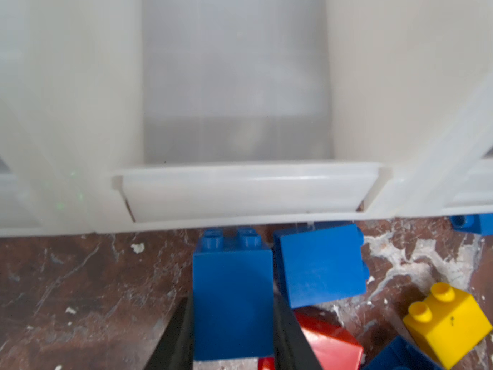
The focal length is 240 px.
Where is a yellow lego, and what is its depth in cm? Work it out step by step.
Position in the image: (446, 322)
Edges: (419, 347), (473, 297)
Size in pixels = √((473 - 419)² + (347 - 297)²) = 74 px
Real size ≈ 3.5 cm
Depth = focal length · real size / size in pixels = 240 · 3.5 / 74 = 11.4 cm
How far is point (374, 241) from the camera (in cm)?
13.3
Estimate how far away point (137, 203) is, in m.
0.08
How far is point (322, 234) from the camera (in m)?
0.12
